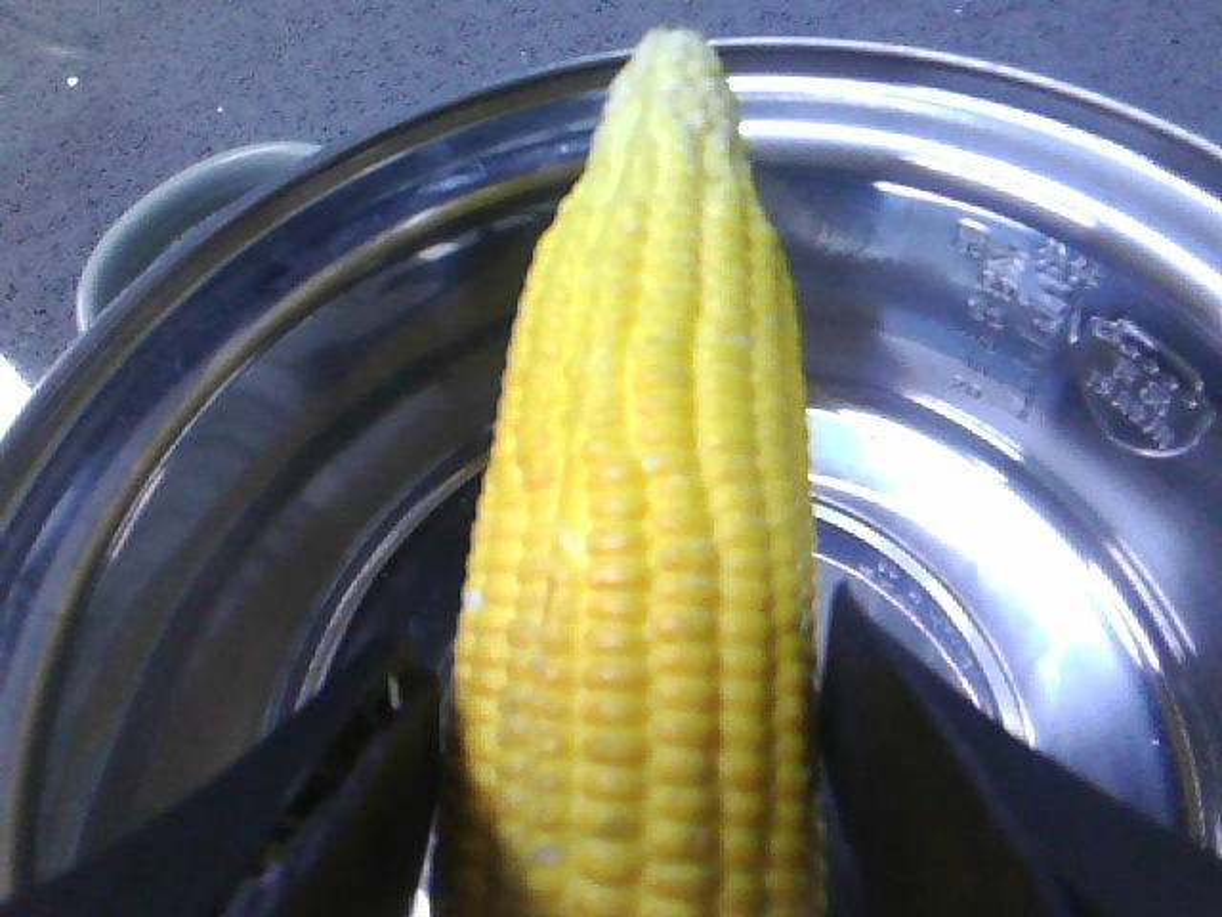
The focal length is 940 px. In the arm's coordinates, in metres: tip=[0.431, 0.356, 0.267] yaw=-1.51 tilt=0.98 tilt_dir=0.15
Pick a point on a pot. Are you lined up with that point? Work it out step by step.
Pot: pixel (239, 478)
Spot straight below the gripper: (629, 694)
Offset right in the image ≈ -0.081 m
Offset up in the image ≈ 0.061 m
Image right, in the arm's axes = (cos(yaw), sin(yaw)) = (cos(-1.51), sin(-1.51)) = (0.061, -0.998)
Image up, in the arm's axes = (-sin(yaw), cos(yaw)) = (0.998, 0.061)
Move = offset right * image right + offset up * image up = -0.081 * (0.061, -0.998) + 0.061 * (0.998, 0.061) = (0.056, 0.085) m
Goal = tip + move = (0.431, 0.356) + (0.056, 0.085) = (0.487, 0.441) m
Distance to move = sqrt(0.056^2 + 0.085^2) = 0.102 m
Lined up (within 0.02 m)? 0.102 >= 0.02, so no
